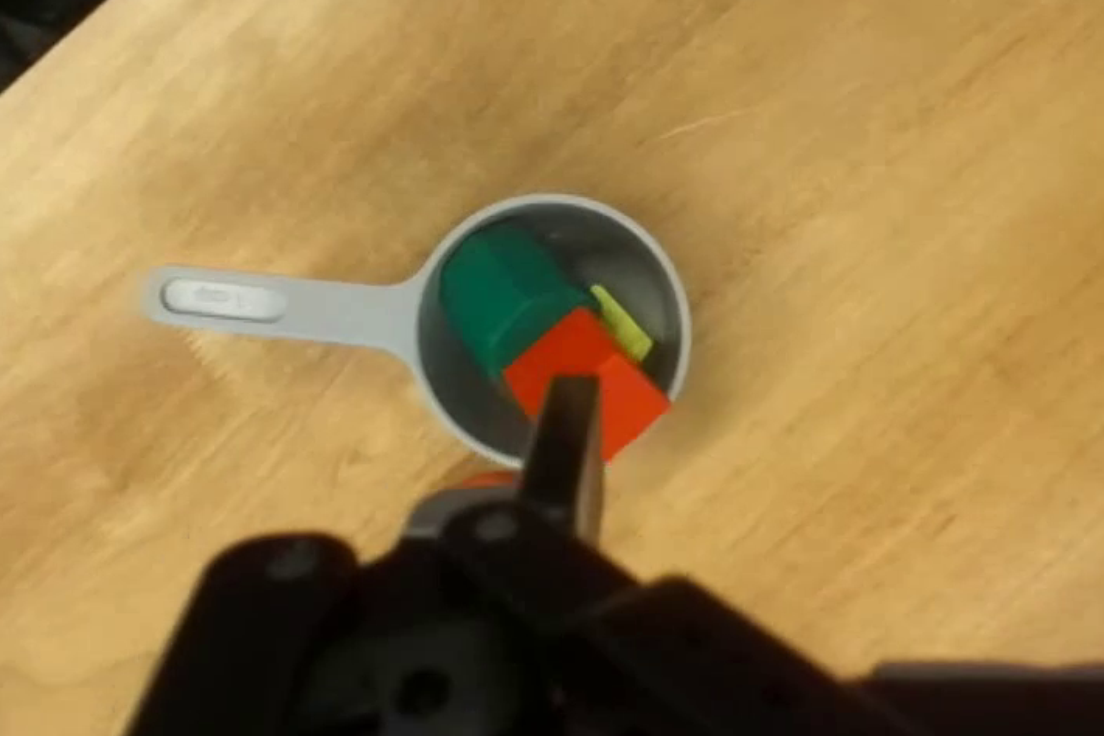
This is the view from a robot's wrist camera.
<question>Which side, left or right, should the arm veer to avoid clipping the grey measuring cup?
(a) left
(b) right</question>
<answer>(b)</answer>
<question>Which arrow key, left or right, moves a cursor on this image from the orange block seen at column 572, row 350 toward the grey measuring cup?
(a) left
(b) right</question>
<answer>(a)</answer>
